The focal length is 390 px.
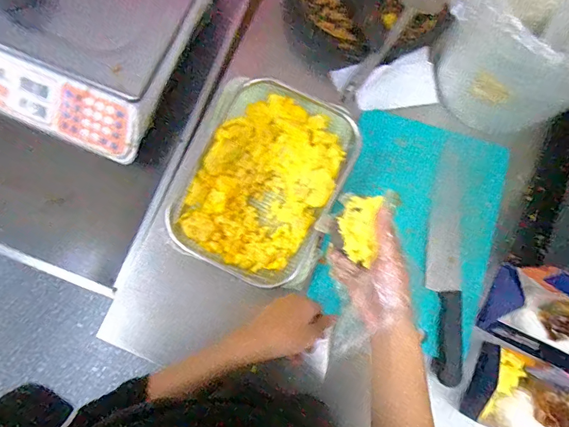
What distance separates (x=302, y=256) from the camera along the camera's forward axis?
22.27 inches

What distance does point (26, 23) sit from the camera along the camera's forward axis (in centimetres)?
67.7

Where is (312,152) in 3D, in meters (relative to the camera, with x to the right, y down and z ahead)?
(0.043, -0.095, 0.601)

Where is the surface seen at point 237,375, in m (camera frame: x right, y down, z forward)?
(-0.050, 0.169, 0.406)

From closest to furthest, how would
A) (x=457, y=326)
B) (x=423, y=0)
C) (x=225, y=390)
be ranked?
(x=225, y=390)
(x=457, y=326)
(x=423, y=0)

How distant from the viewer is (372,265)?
1.285 ft

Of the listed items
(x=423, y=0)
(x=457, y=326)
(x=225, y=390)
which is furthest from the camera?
(x=423, y=0)

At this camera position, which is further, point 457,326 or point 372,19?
point 372,19

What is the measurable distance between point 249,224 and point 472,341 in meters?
0.37

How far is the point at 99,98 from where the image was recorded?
1.954ft

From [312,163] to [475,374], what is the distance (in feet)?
1.28

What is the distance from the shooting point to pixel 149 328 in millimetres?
616

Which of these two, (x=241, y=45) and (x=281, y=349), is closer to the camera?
(x=281, y=349)

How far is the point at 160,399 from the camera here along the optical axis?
0.36m

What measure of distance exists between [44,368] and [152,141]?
0.39 m

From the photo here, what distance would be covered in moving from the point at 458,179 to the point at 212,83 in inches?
17.68

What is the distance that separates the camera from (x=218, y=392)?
0.39 meters

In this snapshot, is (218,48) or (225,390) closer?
(225,390)

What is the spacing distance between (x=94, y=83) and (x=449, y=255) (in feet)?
1.96

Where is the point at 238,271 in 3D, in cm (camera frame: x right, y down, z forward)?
(-6.8, 8.5, 57.0)

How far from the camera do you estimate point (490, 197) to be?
0.61m

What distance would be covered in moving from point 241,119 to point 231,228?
0.17 meters

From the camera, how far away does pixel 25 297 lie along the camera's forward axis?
541 millimetres
